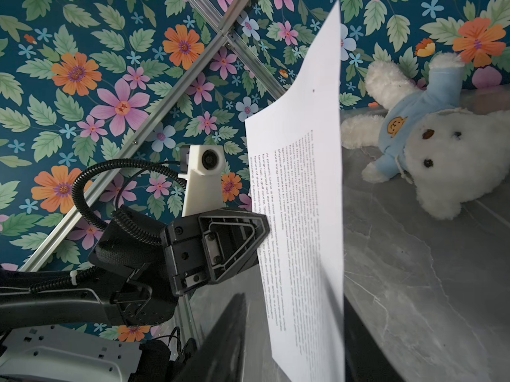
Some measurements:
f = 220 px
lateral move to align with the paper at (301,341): right: 1.3 cm
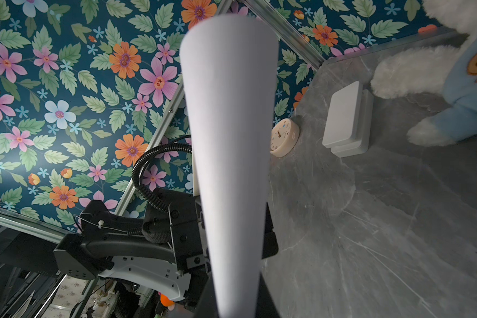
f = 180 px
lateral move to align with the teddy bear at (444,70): right: 30.2 cm
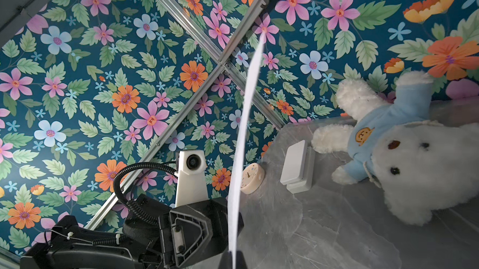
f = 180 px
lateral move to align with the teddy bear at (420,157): right: 26.0 cm
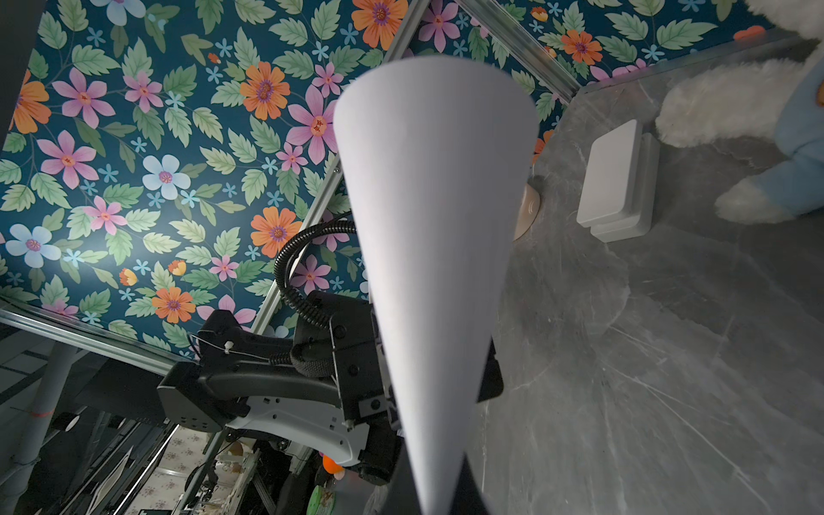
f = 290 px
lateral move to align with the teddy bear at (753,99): right: 30.3 cm
